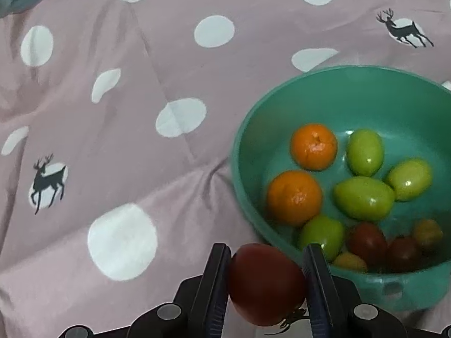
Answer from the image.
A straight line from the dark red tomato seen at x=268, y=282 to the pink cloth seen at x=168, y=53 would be 18.0 inches long.
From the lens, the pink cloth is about 18.3 inches away.
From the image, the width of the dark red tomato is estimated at 1.1 inches.
